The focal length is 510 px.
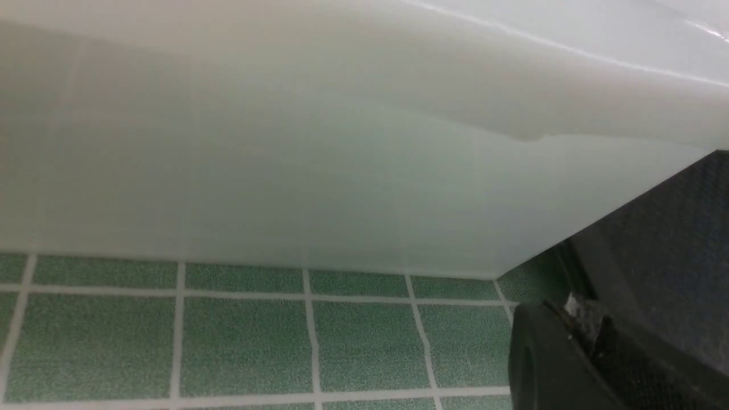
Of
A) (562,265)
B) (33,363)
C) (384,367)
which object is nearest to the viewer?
(33,363)

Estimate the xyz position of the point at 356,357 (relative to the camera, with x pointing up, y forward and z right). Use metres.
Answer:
(-0.060, 0.209, -0.004)

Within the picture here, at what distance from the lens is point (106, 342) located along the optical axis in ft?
0.575

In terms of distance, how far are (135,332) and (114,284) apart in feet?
0.066

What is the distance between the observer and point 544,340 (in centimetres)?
9.7

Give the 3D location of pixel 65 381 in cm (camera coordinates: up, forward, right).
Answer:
(-5.4, 16.4, -9.5)

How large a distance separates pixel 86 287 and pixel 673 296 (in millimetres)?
300

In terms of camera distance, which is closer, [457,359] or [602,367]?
[602,367]

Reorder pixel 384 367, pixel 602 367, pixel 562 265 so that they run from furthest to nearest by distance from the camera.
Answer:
pixel 562 265 > pixel 384 367 > pixel 602 367

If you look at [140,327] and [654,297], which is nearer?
[140,327]

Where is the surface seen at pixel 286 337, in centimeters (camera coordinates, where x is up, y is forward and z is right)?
(-5.0, 20.3, -3.1)

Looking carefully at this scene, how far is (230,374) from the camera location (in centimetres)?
18.5

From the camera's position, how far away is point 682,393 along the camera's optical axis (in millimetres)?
81

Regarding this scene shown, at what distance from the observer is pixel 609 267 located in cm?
29.2

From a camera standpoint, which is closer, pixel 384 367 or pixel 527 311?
pixel 527 311

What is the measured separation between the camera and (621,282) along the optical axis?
0.288m

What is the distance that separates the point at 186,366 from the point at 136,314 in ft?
0.085

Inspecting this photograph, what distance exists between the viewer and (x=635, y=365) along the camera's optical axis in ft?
0.293

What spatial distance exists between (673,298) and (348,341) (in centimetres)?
20.2

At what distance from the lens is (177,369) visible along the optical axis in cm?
17.9

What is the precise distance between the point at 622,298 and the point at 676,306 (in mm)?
41

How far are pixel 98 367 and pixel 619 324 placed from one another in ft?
0.514

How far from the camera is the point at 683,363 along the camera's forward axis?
9.0 centimetres
